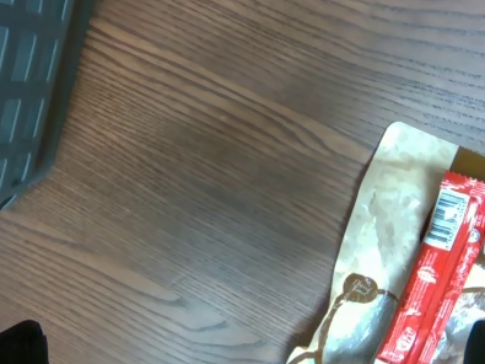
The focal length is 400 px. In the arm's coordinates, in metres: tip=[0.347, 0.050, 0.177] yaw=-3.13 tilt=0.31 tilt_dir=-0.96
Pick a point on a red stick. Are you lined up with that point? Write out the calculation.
Red stick: pixel (437, 282)
Where the gripper would land: (296, 200)
Gap right in the picture ≈ 0.086 m
Gap up in the picture ≈ -0.038 m
Picture right, in the arm's axes = (cos(yaw), sin(yaw)) = (cos(-3.13), sin(-3.13)) = (-1.000, -0.012)
Picture up, in the arm's axes = (-sin(yaw), cos(yaw)) = (0.012, -1.000)
Move = gap right × picture right + gap up × picture up = 0.086 × (-1.000, -0.012) + (-0.038) × (0.012, -1.000) = (-0.086, 0.037) m
Target = tip + move = (0.347, 0.050) + (-0.086, 0.037) = (0.261, 0.087) m
Distance to move = √((-0.086)² + 0.037²) = 0.094 m
Lined up (within 0.02 m)? 0.094 ≥ 0.02, so no
